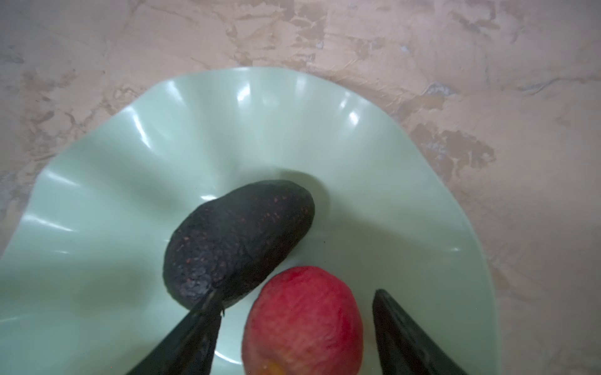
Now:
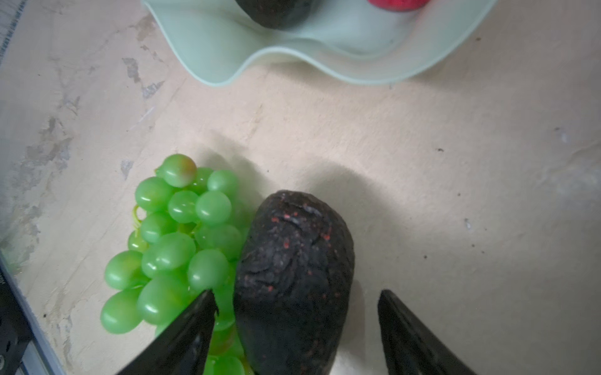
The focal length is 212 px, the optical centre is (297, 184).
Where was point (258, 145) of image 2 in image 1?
out of view
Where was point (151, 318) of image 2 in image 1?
moved
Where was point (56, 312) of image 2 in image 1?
out of view
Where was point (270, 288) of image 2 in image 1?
moved
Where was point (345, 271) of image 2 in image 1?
moved
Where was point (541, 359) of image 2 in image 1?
out of view
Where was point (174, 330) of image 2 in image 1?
on the gripper
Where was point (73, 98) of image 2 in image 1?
out of view
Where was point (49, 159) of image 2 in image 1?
out of view
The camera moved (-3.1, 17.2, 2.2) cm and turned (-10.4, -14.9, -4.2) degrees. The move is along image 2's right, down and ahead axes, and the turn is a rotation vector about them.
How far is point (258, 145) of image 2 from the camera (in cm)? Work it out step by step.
In image 1: out of view, so can't triangulate
Estimated depth ≈ 14.9 cm
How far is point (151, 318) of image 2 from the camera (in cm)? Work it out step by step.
In image 1: it moved, so can't triangulate
Estimated depth ≈ 8.9 cm
